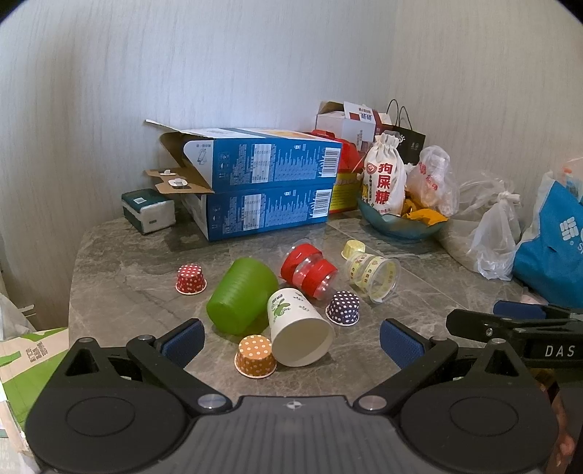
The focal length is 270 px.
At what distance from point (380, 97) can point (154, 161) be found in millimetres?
924

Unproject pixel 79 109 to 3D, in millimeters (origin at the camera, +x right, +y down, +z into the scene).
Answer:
(-495, -345, 418)

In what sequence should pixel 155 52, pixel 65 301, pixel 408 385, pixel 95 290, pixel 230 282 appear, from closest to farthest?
pixel 408 385
pixel 230 282
pixel 95 290
pixel 155 52
pixel 65 301

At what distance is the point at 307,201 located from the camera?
623 mm

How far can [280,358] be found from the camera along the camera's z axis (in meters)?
0.29

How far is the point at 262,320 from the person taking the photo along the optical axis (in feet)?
1.19

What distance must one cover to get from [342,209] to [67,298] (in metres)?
0.85

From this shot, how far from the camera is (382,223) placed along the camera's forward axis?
0.60 m

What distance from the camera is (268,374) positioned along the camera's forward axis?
0.29 metres

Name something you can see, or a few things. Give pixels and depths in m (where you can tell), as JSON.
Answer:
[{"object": "grey stone table", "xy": [120, 276], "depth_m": 0.403}, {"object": "red-banded clear cup", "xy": [310, 272]}, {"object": "white paper cup", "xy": [299, 328], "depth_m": 0.279}, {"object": "white cloth pouch", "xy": [385, 175], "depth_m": 0.577}, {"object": "green cup", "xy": [240, 295], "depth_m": 0.321}]

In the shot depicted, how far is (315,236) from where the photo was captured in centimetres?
60.6

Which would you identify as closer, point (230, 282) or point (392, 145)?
point (230, 282)

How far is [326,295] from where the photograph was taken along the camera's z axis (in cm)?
39.7

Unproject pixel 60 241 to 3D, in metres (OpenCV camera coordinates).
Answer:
(-0.606, -0.042, 0.522)

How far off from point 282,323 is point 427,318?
257 millimetres

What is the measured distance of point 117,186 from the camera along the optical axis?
0.57 meters

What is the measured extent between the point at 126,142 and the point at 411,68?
107.8 centimetres

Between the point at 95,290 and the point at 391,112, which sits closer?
the point at 95,290
